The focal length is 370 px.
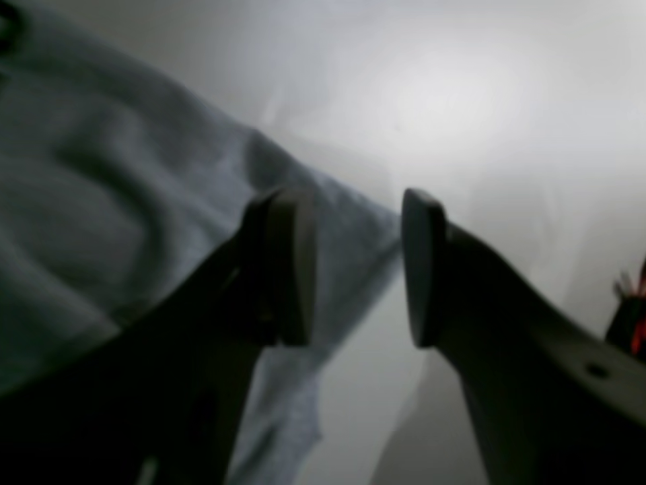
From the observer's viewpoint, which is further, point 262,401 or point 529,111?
point 529,111

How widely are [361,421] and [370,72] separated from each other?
23.4 centimetres

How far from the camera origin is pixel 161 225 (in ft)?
0.57

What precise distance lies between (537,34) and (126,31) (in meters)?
0.34

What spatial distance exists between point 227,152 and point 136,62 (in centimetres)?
5.2

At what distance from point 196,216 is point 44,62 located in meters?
0.08

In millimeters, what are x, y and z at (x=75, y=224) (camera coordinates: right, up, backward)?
(-100, 7, -159)

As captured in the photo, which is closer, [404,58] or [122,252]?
[122,252]

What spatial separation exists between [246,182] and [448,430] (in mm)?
272

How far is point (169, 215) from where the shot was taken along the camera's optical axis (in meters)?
0.17

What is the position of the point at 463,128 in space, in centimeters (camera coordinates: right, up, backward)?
(11.2, 9.1, -28.5)

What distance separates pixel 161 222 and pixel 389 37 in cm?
18.2

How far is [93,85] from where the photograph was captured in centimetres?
15.8

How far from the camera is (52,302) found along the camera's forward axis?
156mm

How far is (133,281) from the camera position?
0.563 ft

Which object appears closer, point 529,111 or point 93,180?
point 93,180

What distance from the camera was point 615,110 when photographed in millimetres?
417

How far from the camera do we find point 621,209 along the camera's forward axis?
0.44 meters

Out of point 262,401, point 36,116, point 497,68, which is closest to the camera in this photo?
point 36,116

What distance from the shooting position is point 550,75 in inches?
13.50

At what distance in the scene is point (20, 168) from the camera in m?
0.15

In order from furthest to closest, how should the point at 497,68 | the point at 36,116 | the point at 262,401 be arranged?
the point at 497,68, the point at 262,401, the point at 36,116

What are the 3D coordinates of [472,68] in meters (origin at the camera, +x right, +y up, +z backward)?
(0.120, 0.139, -0.284)
